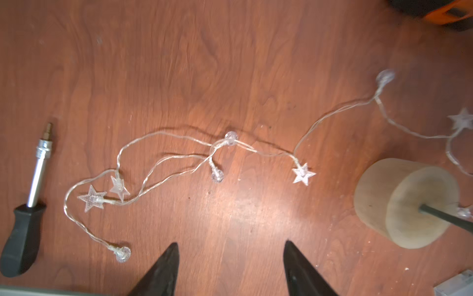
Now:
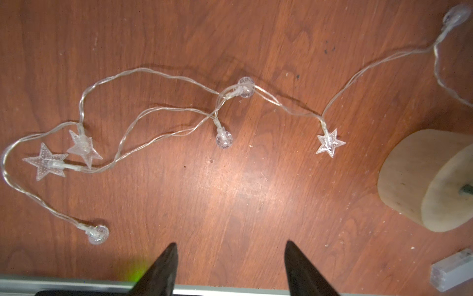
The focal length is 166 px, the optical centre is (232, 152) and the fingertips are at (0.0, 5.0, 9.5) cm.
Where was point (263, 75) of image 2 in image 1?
[244, 128]
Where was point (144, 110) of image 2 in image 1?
[160, 159]
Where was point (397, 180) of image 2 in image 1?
[366, 203]
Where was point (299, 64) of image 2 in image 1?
[270, 119]
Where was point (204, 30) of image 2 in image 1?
[200, 104]
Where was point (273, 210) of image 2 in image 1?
[263, 232]
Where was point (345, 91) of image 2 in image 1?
[310, 135]
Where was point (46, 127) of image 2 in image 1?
[94, 174]
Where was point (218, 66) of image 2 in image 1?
[211, 125]
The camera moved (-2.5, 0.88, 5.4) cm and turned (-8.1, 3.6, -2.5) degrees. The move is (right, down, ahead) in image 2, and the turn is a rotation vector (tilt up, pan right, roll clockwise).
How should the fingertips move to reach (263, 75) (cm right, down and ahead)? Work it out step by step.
Same point in image 1: (244, 128)
Lens distortion: small, but non-square pixels can throw off triangulation
Estimated depth ≈ 15.4 cm
Right of the camera ≈ 2.8 cm
Down from the camera ≈ -6.7 cm
Offset = (right, down, depth) - fingertips = (2.8, -6.7, 15.4) - (0.0, 5.0, 9.5) = (2.8, -11.7, 5.9) cm
Between the fingers? no
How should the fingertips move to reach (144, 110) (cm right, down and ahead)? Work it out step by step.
Same point in image 1: (160, 159)
Lens distortion: small, but non-square pixels can throw off triangulation
Estimated depth ≈ 14.1 cm
Right of the camera ≈ -7.5 cm
Down from the camera ≈ -3.3 cm
Offset = (right, down, depth) - fingertips = (-7.5, -3.3, 14.1) - (0.0, 5.0, 9.5) = (-7.5, -8.3, 4.6) cm
Between the fingers? no
